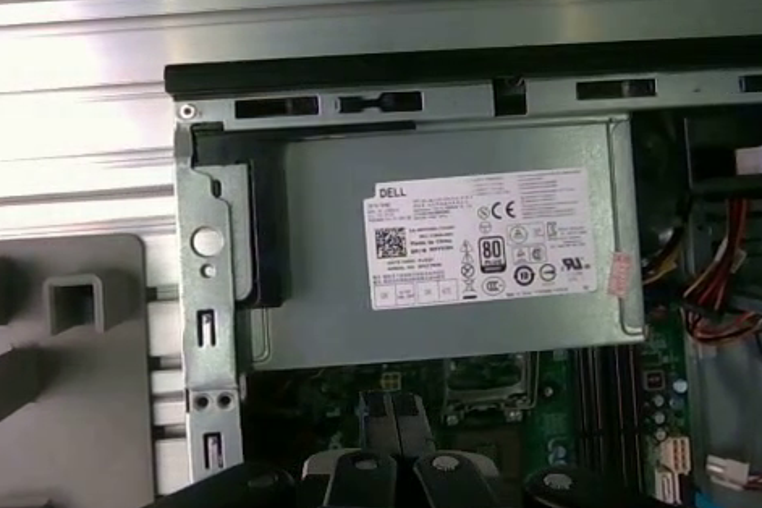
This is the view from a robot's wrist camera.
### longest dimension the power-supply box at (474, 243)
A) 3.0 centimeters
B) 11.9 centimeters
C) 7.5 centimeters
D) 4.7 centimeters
B)

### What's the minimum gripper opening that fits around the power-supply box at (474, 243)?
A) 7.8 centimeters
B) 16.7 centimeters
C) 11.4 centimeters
A)

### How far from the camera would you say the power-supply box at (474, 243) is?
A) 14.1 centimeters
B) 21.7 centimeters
B)

